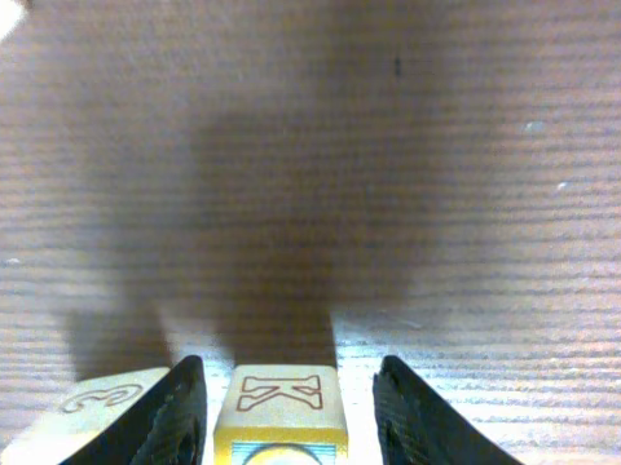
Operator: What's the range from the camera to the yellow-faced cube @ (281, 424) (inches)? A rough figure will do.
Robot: The z-distance from the camera to the yellow-faced cube @ (281, 424) is 3 in.
